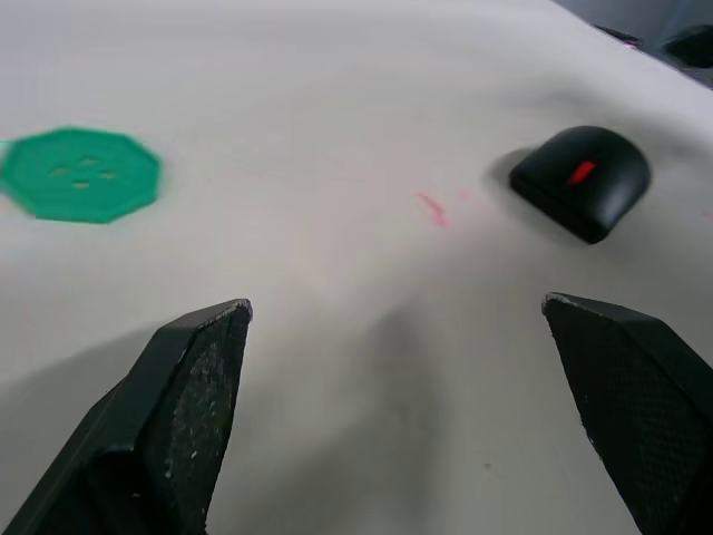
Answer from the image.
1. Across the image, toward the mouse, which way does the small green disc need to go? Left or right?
right
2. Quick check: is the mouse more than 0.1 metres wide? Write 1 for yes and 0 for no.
0
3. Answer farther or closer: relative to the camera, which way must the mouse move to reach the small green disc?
closer
